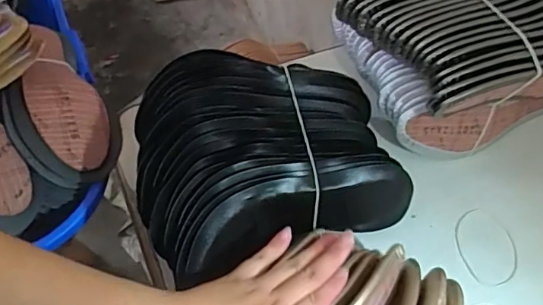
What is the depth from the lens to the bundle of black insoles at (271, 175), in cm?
49.9
